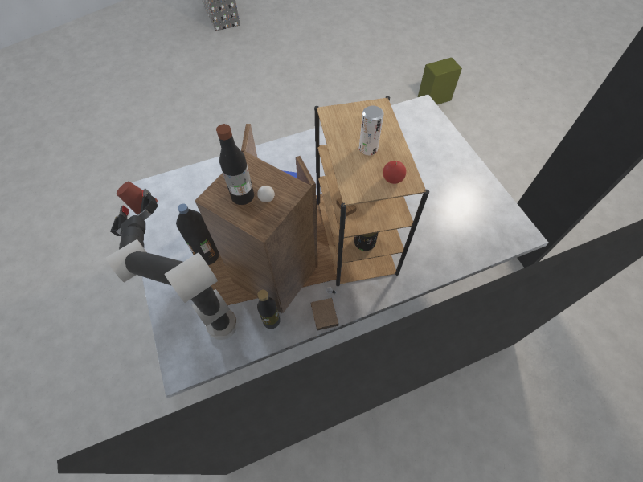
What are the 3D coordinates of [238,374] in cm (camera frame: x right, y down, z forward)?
(-40.5, 65.2, 194.2)

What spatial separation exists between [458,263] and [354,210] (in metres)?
0.538

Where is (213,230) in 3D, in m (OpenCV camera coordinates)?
(-0.303, -0.030, 1.118)

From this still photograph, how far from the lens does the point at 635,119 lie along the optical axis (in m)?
1.392

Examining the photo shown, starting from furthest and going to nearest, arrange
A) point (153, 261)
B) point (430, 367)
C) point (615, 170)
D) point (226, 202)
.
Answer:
1. point (615, 170)
2. point (430, 367)
3. point (226, 202)
4. point (153, 261)

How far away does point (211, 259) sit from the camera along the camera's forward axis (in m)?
1.464

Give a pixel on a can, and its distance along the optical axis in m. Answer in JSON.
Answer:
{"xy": [370, 130], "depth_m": 1.020}

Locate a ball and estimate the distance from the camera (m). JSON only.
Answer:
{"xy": [265, 194], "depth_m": 0.989}

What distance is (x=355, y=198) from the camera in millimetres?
1030

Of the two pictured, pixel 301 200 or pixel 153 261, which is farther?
pixel 301 200

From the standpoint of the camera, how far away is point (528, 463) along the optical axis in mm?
1743

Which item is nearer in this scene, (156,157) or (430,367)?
(430,367)

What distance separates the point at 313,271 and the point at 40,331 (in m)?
1.580

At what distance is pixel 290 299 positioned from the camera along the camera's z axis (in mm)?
1384

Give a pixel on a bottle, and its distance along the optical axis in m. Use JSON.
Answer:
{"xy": [196, 234], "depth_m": 1.305}

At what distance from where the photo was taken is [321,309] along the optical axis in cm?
137.4

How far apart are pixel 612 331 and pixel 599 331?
2.42 inches

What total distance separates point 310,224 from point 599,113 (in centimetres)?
121.1

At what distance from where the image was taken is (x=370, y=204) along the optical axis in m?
1.219

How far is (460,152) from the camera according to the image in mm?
1768
